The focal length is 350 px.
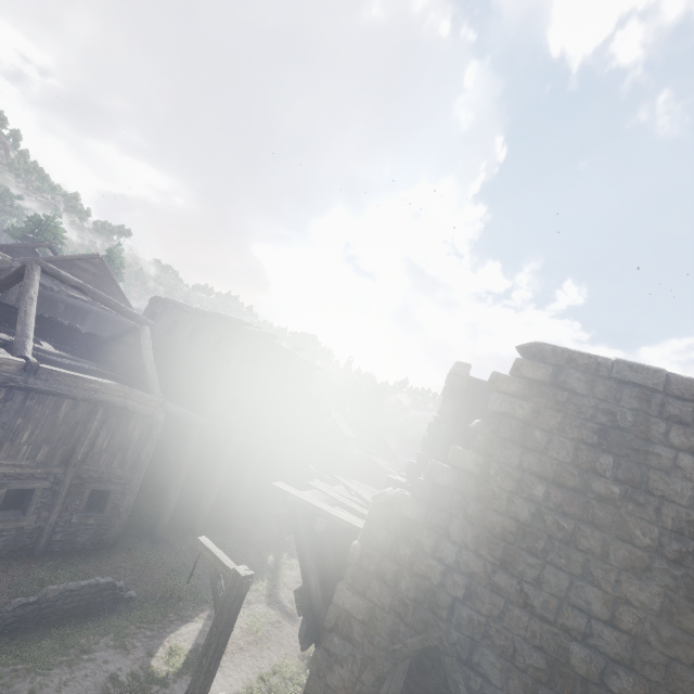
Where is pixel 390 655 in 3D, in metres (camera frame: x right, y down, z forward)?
(0.78, 5.50, 6.19)

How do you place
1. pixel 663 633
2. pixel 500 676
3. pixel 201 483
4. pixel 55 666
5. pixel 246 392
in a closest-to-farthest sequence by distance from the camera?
pixel 663 633
pixel 500 676
pixel 55 666
pixel 246 392
pixel 201 483

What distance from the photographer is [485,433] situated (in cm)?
668

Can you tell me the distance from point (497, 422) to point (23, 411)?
13.4m

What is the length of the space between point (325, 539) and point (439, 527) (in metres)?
3.39

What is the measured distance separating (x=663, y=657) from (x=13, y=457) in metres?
15.9

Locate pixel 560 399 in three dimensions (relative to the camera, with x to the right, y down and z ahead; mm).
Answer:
(3924, 969, 6391)

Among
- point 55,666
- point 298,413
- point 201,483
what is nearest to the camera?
point 55,666

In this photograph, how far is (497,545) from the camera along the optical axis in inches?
240

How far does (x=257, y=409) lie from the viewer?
1964 cm

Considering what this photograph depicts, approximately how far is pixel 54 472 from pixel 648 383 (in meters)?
16.4

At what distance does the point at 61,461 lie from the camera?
11.8m

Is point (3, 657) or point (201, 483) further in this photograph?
point (201, 483)

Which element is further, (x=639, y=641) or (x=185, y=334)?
(x=185, y=334)

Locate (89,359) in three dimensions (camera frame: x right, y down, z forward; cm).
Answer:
(-1297, 63, 1747)

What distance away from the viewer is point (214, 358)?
58.9 ft

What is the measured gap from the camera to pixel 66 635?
29.8ft

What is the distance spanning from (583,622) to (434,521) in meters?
2.55

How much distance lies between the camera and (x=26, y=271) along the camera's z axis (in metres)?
13.3

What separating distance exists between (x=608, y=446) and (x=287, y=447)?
1909 centimetres

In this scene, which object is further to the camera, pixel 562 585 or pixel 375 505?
pixel 375 505

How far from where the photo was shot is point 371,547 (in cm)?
686

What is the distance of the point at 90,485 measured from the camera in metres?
12.5
